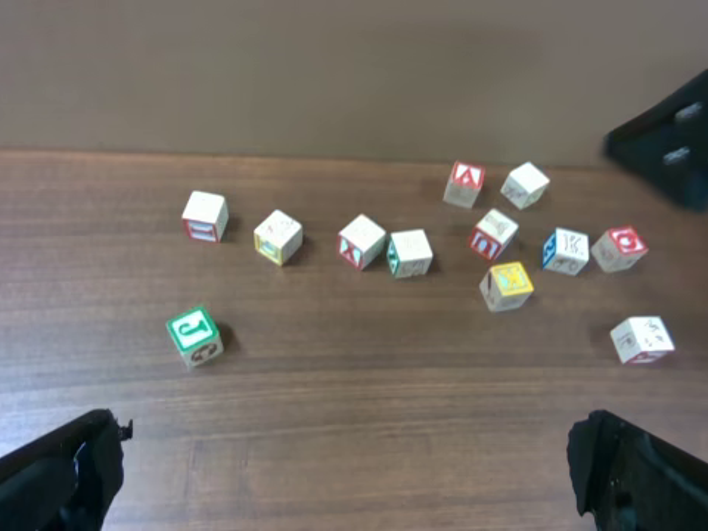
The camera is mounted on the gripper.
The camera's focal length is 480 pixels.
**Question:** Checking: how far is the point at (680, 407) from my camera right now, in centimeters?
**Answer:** Approximately 38.7cm.

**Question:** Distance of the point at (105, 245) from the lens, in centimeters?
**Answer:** 41.9cm.

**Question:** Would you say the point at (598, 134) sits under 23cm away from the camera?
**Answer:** No

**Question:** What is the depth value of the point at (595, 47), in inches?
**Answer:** About 16.2in.

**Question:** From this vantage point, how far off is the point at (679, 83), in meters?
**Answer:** Roughly 0.446m from the viewpoint.

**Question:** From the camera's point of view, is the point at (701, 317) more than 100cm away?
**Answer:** No

